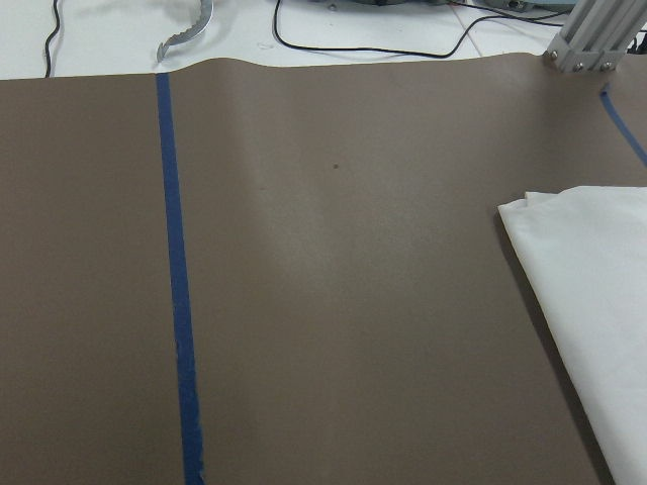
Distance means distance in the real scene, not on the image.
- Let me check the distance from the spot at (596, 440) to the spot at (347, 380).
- About 5.9 in.
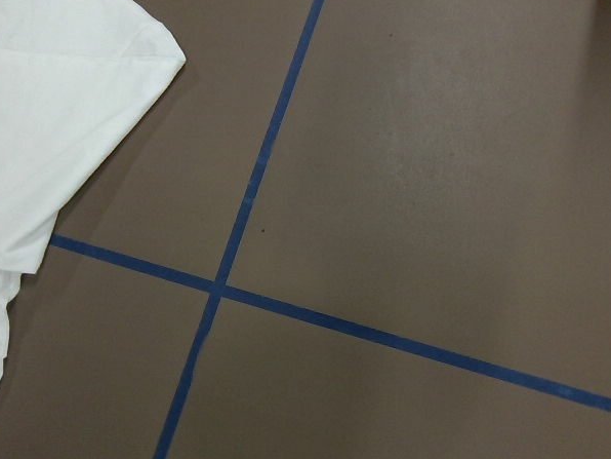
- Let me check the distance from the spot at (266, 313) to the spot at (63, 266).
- About 7.0 in.
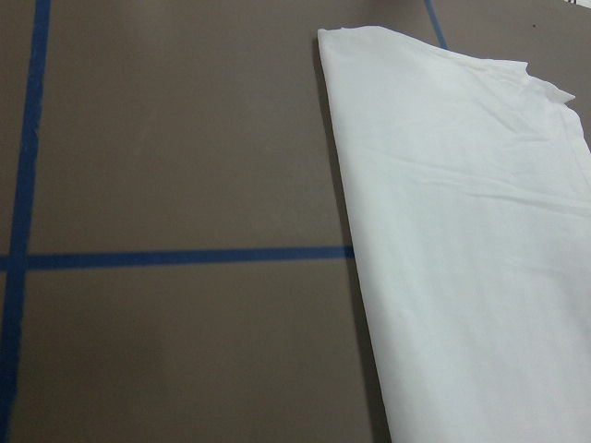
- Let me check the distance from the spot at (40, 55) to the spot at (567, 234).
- About 19.0 in.
